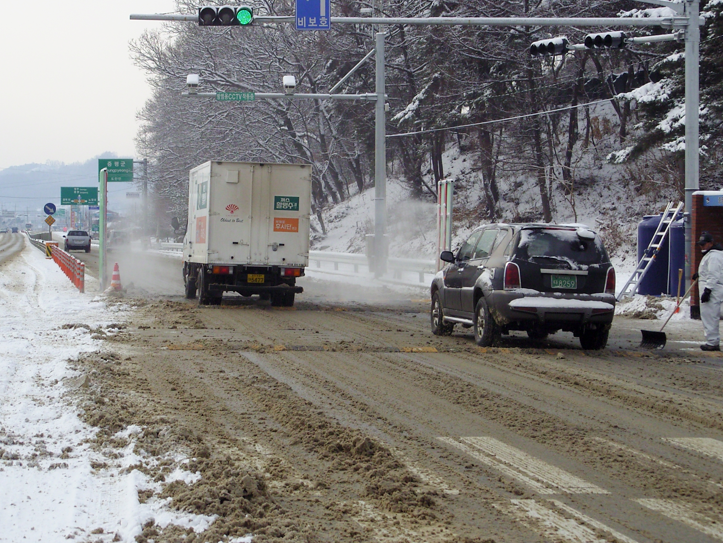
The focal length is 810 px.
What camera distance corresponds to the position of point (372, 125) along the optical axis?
4167 centimetres

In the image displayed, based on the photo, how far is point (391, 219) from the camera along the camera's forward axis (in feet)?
147

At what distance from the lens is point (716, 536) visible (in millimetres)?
4380

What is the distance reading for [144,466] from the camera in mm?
5452

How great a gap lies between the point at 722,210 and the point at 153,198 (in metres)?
63.9

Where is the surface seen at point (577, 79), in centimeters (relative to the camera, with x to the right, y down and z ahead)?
(844, -751, 3205)

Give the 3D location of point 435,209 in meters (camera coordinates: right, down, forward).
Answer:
(3.78, -3.17, 41.73)

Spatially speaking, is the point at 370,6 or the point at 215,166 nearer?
the point at 215,166

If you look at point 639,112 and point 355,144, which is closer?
point 639,112

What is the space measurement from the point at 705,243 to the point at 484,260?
10.9ft

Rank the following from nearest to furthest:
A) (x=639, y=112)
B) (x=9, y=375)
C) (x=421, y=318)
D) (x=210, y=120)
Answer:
(x=9, y=375) < (x=421, y=318) < (x=639, y=112) < (x=210, y=120)

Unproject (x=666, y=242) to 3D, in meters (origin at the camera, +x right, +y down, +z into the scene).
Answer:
(7.65, -0.73, 20.65)

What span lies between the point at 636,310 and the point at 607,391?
9894 mm

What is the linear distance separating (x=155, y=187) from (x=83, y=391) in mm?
55854

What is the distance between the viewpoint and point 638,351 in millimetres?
12056

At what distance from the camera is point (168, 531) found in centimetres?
425

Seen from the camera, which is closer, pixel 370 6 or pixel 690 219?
pixel 690 219

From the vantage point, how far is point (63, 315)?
16.1 metres

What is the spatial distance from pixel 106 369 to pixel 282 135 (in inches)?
1364

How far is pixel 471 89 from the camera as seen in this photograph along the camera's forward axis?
106 feet

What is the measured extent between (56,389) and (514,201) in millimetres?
31156

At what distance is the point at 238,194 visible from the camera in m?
18.4

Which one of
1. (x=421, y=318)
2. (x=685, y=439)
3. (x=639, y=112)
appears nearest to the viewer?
(x=685, y=439)
